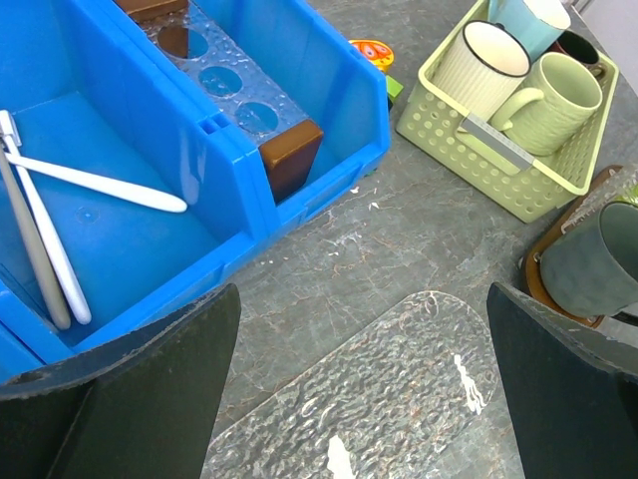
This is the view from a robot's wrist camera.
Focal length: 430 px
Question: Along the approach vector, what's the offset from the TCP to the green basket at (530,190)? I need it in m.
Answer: 0.247 metres

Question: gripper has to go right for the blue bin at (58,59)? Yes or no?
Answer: no

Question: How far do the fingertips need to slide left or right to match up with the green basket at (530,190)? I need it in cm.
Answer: right: 17.4 centimetres

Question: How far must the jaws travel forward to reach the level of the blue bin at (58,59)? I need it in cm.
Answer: 25.0 centimetres

